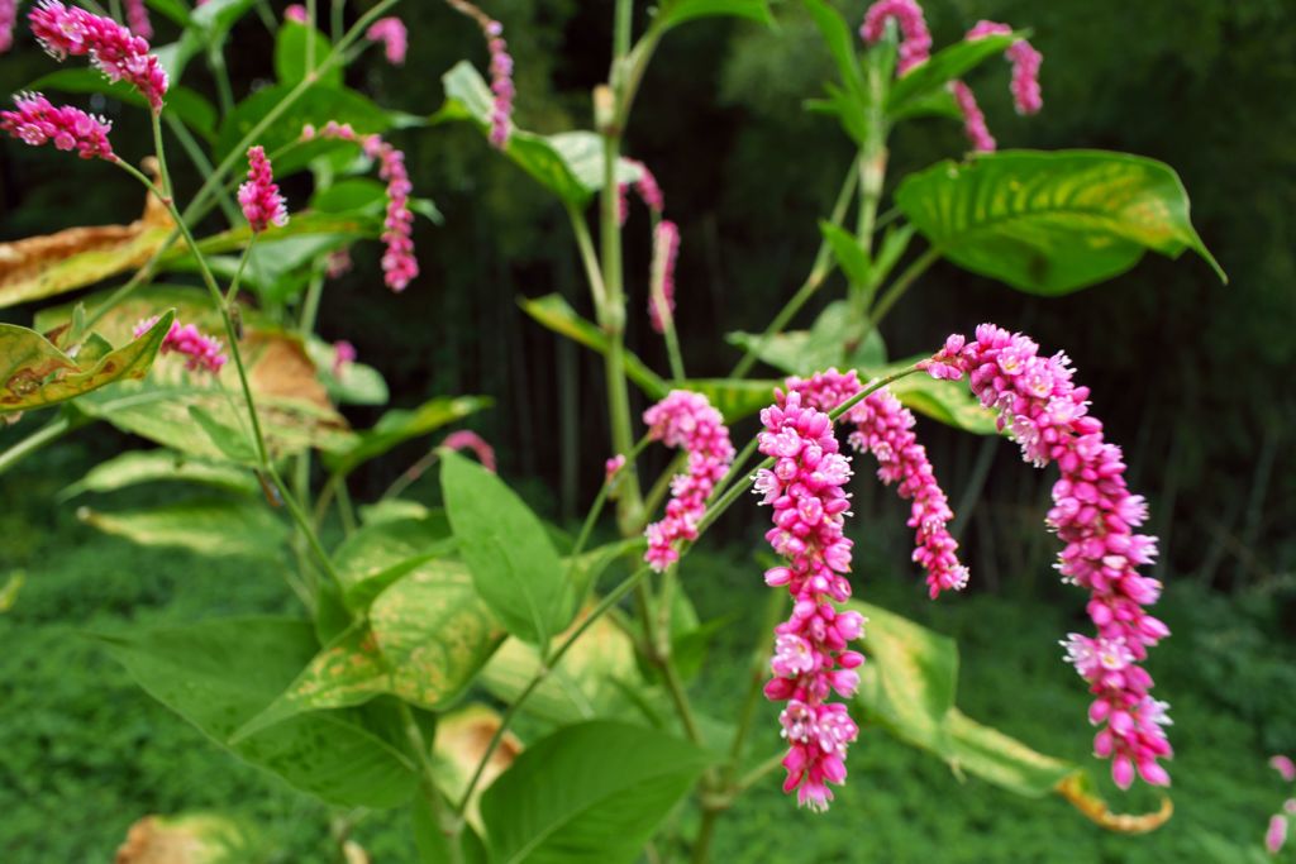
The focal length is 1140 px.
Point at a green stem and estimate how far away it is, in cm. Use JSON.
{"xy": [808, 283], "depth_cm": 36.4}
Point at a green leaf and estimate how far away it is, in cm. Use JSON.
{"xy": [1051, 215], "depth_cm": 29.2}
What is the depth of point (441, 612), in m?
0.255
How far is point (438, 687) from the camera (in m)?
0.246
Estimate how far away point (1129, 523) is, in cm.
16.7
